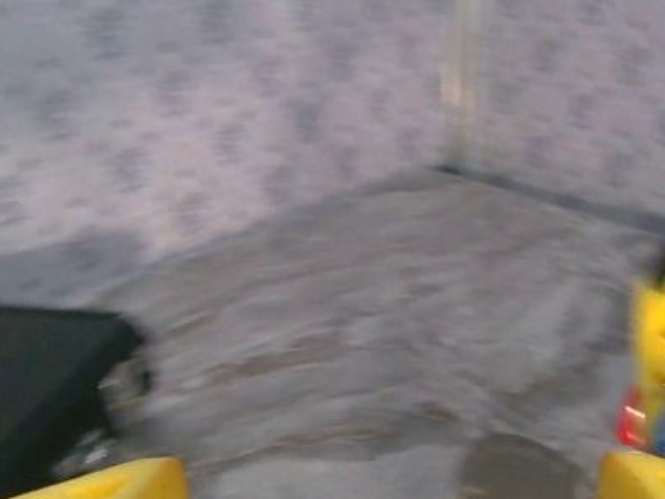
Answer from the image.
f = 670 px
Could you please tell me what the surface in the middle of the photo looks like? It is a greyish surface with darker, brownish streaks running across it.
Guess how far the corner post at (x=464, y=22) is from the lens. 88.8 centimeters.
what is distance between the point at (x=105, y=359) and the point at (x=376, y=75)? 55.0 centimeters.
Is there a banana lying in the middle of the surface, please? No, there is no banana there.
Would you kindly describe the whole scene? The blurry photo shows a streaked grey surface in front of pale, mottled panels that meet at a vertical post. A dark, boxy object is at the left, and something yellow with bits of red and blue is at the right edge. Two yellow gripper tips show at the bottom, with a dark rounded shape near the right one.
